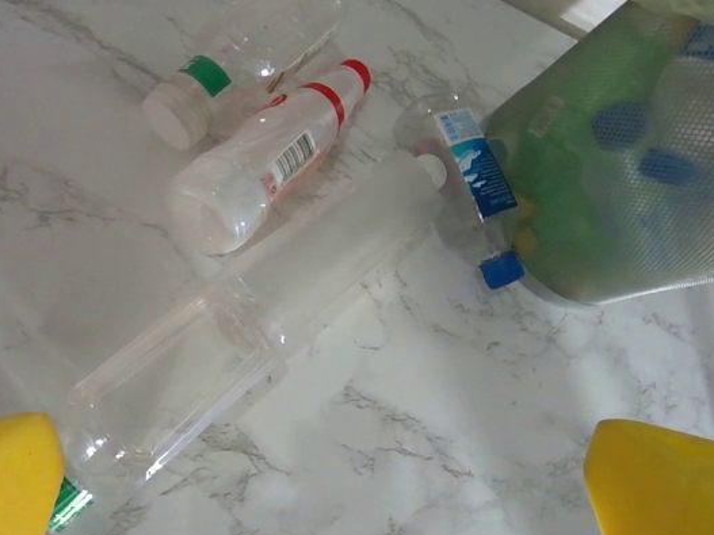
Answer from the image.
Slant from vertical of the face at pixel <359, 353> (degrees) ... 90 degrees
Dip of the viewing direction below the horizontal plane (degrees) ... 54 degrees
